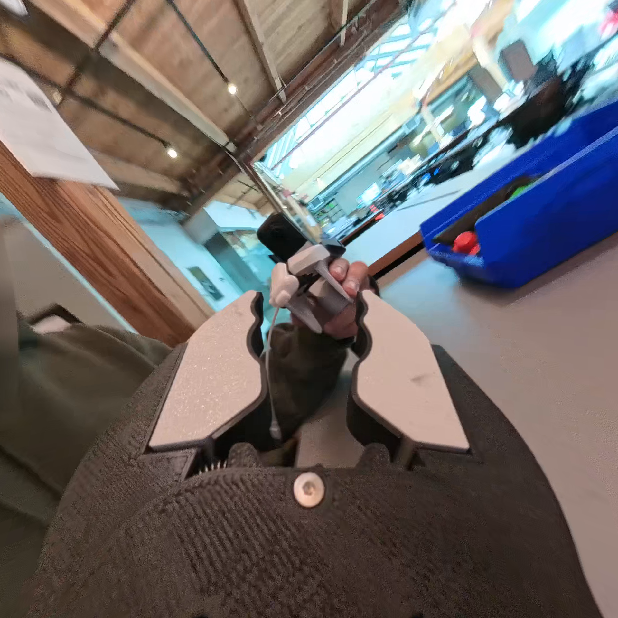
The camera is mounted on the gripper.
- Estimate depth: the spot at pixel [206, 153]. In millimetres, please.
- 4788 mm from the camera.
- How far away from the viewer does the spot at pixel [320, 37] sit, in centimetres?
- About 417.0 cm from the camera.
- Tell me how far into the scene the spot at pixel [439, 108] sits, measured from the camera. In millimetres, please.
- 4795 mm or so.
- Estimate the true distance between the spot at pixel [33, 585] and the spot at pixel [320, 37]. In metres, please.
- About 6.070 m, straight-line.
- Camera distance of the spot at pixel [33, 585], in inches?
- The camera is 7.7 in from the spot at pixel [33, 585].
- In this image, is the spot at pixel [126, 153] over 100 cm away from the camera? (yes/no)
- yes
